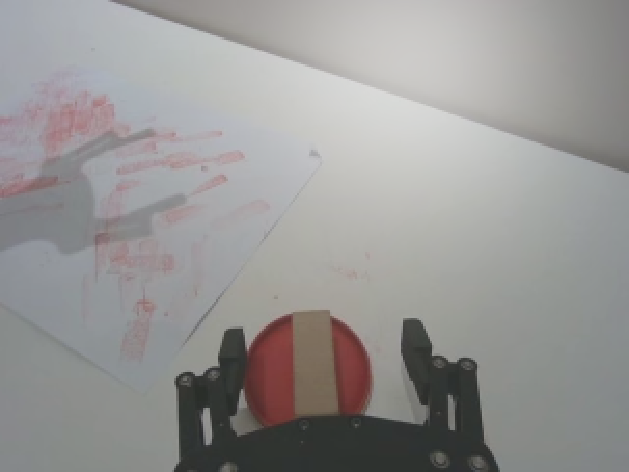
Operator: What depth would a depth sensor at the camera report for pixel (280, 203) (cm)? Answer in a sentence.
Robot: The camera is 27.7 cm from pixel (280, 203).
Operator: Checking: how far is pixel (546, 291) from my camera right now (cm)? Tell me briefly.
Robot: Somewhere near 23.7 cm.
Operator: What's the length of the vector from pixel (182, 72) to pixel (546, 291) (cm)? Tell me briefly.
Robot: About 36.1 cm.
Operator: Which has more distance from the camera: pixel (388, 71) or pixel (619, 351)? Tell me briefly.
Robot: Farther: pixel (388, 71)
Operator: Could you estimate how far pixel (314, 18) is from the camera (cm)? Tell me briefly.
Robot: 34.9 cm.
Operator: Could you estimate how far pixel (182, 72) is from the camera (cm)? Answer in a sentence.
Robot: It's about 37.5 cm away.
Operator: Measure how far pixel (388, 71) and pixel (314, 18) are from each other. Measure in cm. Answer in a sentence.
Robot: That's roughly 8.4 cm.
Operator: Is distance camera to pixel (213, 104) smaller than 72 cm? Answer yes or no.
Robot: Yes.
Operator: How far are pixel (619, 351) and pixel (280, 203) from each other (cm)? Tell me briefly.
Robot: Looks like 22.3 cm.
